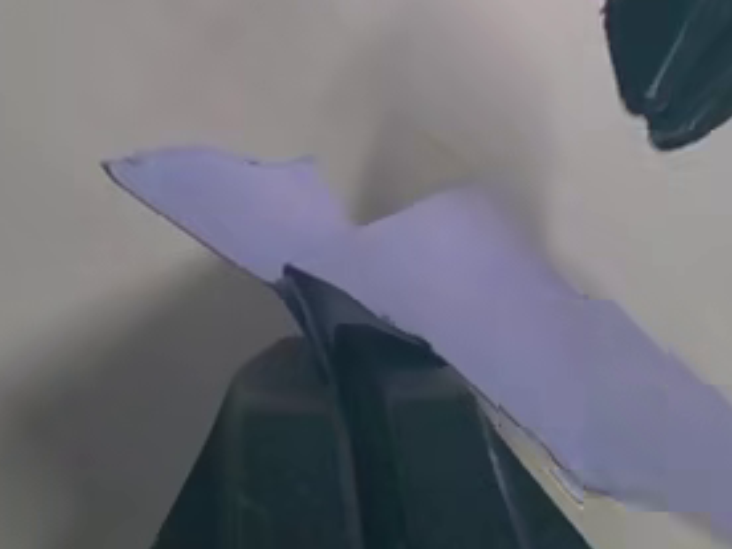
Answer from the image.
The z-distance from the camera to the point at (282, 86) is 18.7 centimeters.
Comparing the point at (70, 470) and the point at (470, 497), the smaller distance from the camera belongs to the point at (470, 497).
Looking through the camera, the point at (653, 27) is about 14.7 centimeters away.
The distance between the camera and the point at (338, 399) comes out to 7.7 centimeters.
